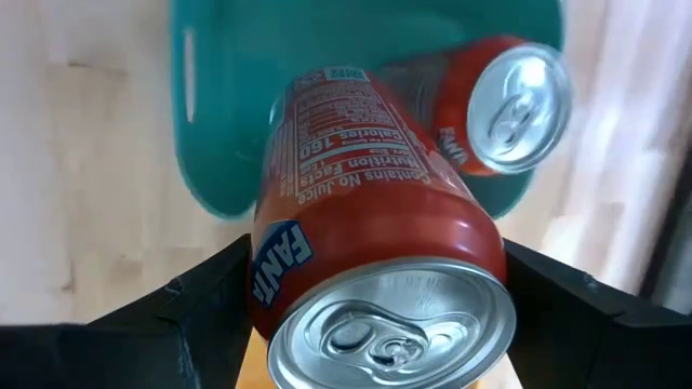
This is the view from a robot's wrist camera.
The red can seen at (381, 302) sits 36mm from the gripper's fingertips.
